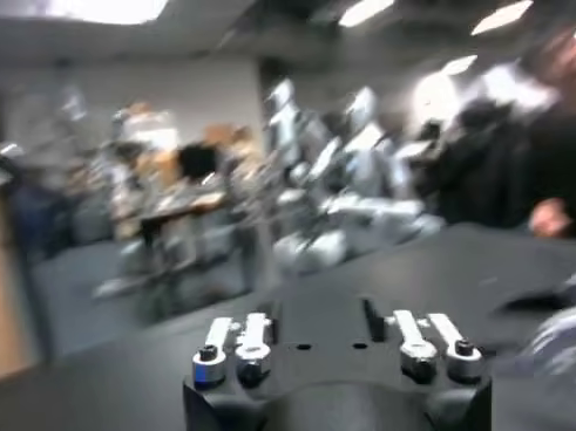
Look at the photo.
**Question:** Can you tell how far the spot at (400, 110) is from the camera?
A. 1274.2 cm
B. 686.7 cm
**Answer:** B

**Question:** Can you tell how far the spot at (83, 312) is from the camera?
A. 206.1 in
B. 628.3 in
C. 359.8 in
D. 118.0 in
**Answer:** D

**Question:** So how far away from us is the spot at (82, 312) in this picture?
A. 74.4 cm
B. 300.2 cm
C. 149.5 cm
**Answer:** B

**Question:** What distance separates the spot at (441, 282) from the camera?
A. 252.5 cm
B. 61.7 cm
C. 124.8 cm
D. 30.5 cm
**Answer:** B

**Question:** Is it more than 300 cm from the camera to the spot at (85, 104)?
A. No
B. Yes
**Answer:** B

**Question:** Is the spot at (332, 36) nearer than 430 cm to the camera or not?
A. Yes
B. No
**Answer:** B

